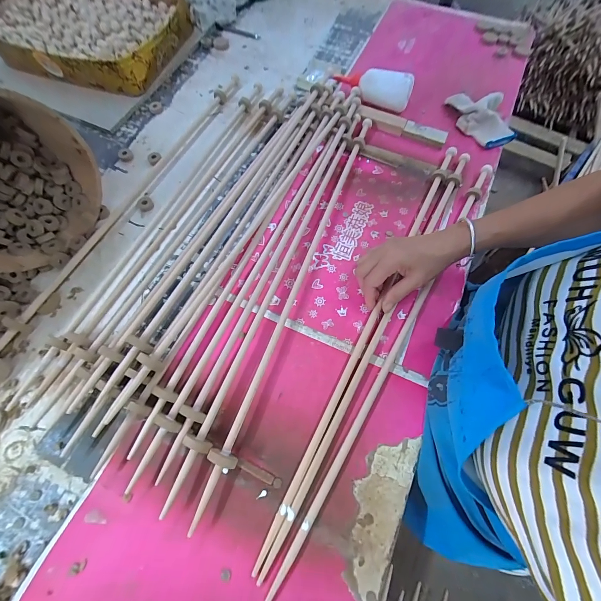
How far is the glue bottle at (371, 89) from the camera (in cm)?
61.1
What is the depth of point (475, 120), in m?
0.56
